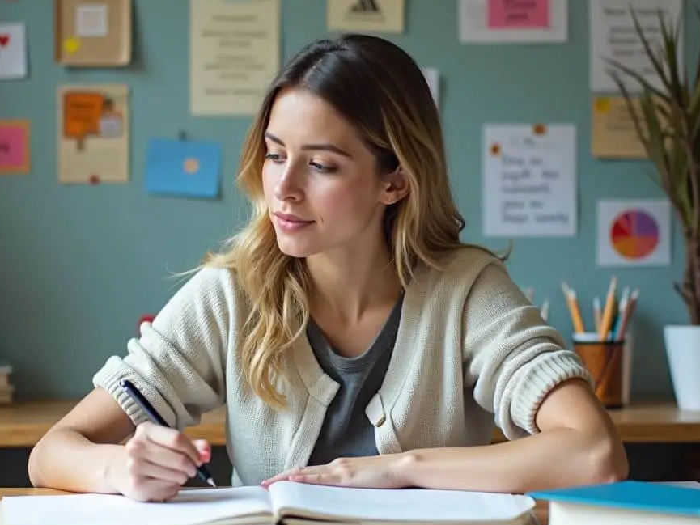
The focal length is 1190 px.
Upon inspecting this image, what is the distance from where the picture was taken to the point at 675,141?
2.44 m

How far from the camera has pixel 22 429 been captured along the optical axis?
2166 mm

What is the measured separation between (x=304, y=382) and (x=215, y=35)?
113 cm

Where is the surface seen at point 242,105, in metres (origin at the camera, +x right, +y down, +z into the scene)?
(-0.23, -0.34, 2.59)

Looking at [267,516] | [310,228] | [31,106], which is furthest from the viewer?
[31,106]

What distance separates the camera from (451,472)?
1.40m

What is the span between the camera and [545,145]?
8.68ft

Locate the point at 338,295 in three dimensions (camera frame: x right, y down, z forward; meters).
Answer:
(-0.02, 0.05, 1.78)

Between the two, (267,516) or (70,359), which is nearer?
(267,516)

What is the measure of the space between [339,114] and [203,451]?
0.56m

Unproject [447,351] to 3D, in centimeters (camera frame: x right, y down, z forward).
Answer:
(14, 13, 171)

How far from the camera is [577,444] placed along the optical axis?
145 centimetres

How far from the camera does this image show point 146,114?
2578 millimetres

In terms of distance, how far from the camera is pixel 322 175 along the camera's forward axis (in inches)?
64.2

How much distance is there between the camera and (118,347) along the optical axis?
102 inches

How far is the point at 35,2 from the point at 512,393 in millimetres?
1500

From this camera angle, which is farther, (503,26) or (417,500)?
(503,26)

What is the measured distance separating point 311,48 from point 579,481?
28.2 inches

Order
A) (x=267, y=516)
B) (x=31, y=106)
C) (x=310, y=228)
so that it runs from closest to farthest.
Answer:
(x=267, y=516), (x=310, y=228), (x=31, y=106)

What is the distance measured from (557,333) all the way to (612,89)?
1.11 meters

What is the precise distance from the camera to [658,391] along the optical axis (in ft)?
8.80

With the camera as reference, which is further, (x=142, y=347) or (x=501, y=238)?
(x=501, y=238)

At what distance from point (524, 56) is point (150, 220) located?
35.5 inches
